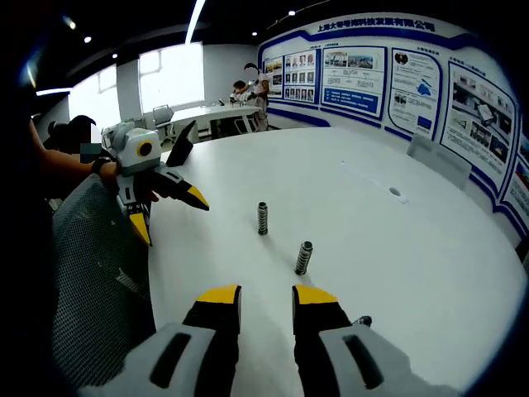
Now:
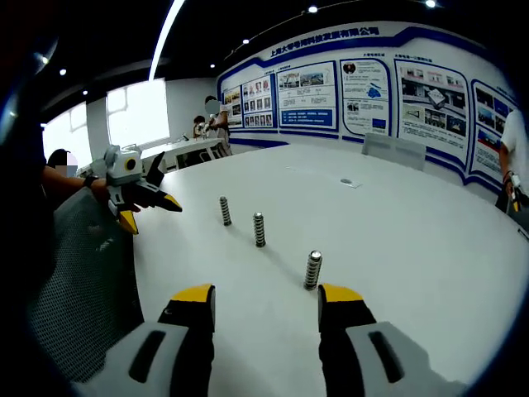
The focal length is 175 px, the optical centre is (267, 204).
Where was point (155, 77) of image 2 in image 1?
[192, 40]
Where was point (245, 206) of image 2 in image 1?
[284, 207]
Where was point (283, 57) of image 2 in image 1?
[331, 34]
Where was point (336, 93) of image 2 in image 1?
[385, 81]
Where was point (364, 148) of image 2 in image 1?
[410, 149]
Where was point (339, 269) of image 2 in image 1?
[376, 316]
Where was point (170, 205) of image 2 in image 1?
[195, 201]
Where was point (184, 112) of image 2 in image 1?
[221, 77]
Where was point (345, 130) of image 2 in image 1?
[389, 121]
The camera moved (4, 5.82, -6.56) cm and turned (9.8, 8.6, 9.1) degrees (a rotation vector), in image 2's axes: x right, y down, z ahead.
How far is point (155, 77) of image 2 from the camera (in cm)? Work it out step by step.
Match in image 1: (192, 40)
Lens distortion: too large to triangulate
Depth by eye ≈ 276.5 cm
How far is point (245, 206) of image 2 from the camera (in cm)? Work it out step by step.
Match in image 1: (284, 207)
Lens distortion: small
Without the rotation = (284, 207) rotated by (-9.8, -8.6, -9.1) degrees = (260, 237)
Shift in y = 237 - 206 = 31 px
Pixels from centre = 237 - 204 = 33 px
Depth = (focal length × move down - pixels from centre × move ahead) / shift = (175 × 5.82 - 33 × (-6.56)) / 31 = (1018.5 - (-216.48)) / 31 = 1234.98 / 31 = 39.8 cm
